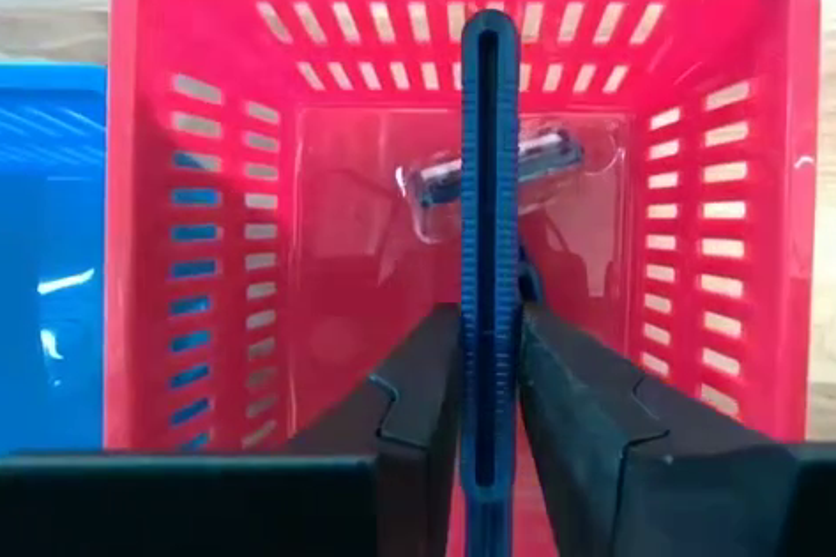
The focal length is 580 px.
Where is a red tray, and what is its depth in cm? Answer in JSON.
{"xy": [165, 186], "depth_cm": 10.4}
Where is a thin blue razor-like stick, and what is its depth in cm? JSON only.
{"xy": [488, 133], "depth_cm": 9.4}
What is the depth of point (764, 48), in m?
0.092
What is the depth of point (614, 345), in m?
0.142
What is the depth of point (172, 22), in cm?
10.1
